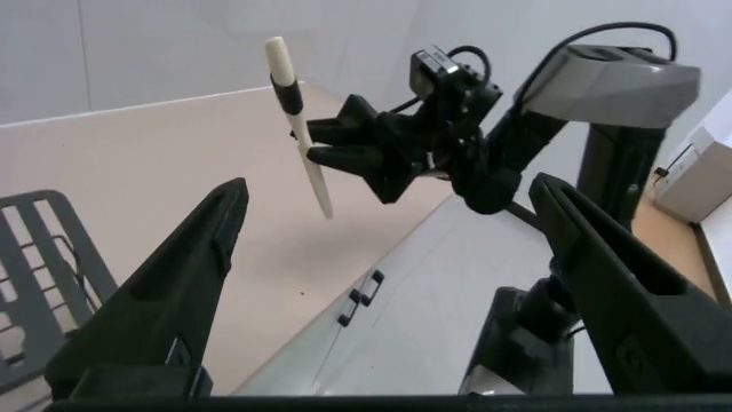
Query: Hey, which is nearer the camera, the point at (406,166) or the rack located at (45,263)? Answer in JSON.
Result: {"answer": "rack located at (45,263)"}
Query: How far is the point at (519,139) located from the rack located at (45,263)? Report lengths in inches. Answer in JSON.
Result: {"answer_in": 17.3}
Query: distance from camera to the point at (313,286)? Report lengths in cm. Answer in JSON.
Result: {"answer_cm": 58.3}
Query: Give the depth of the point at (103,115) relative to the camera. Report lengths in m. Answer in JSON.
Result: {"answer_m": 0.760}
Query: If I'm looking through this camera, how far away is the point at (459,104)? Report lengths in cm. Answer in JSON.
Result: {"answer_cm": 37.7}
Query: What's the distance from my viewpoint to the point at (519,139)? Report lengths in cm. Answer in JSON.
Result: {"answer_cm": 42.3}
